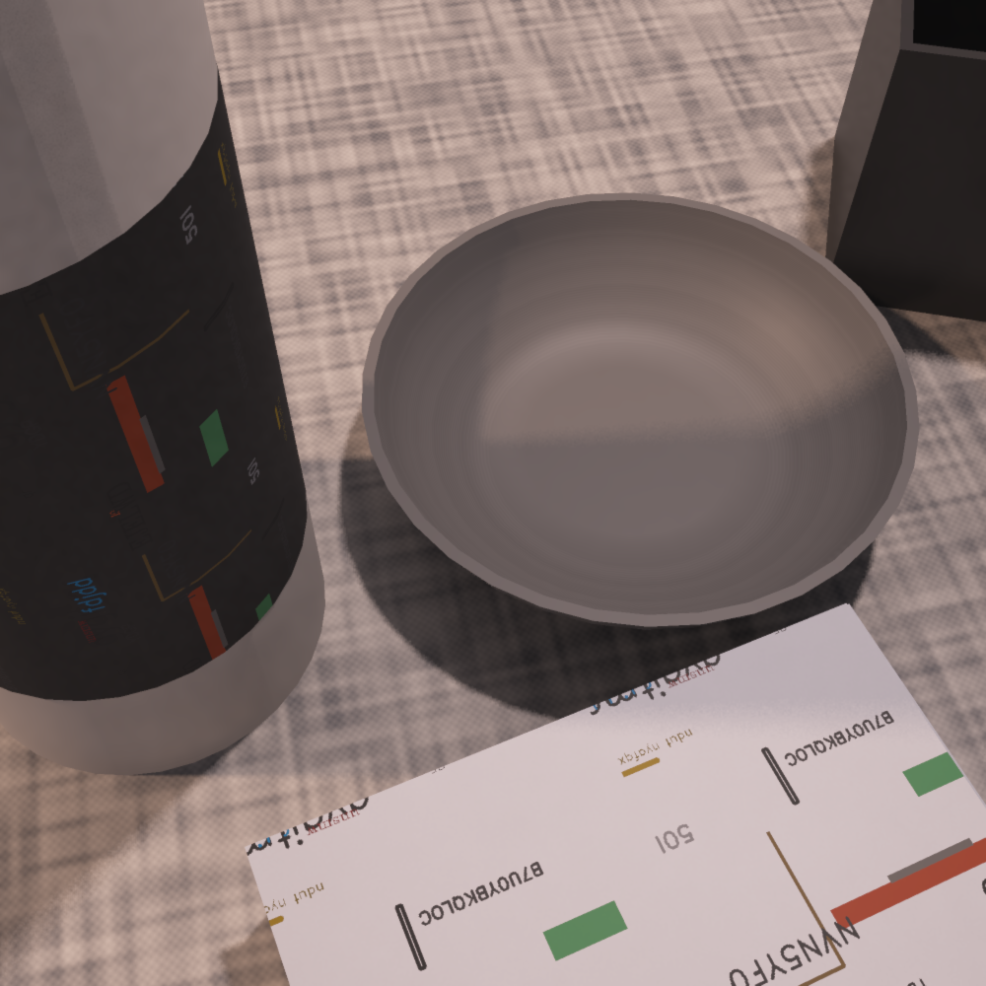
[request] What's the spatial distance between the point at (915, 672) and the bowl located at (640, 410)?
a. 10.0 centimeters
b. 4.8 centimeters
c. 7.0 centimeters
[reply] a.
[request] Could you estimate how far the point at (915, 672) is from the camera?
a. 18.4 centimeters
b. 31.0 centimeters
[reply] b.
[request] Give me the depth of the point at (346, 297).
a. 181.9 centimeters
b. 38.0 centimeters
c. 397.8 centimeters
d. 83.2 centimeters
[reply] b.
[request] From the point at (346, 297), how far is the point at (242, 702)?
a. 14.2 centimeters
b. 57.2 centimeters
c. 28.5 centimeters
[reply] a.
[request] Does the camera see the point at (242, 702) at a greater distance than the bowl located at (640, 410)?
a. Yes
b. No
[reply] b.
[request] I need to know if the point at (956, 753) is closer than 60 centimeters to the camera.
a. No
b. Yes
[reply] b.
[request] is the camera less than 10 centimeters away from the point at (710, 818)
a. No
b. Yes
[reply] a.
